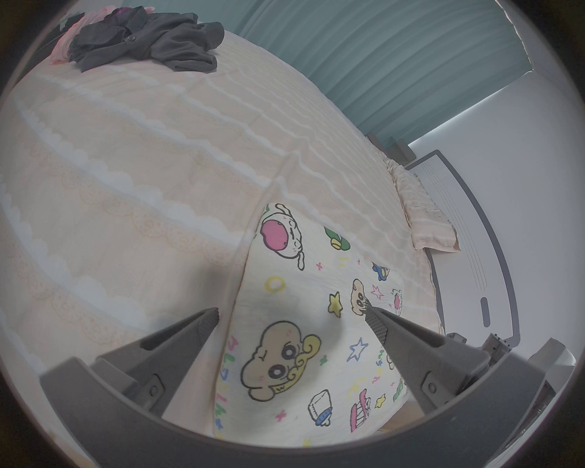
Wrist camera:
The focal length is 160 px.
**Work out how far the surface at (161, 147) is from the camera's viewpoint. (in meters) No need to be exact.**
0.11m

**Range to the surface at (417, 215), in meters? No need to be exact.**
0.64m

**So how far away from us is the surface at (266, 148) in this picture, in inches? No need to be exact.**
8in

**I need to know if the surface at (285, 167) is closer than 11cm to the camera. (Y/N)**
N

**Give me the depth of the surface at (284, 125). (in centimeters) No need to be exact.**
25cm

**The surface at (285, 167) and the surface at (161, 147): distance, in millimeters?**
148mm

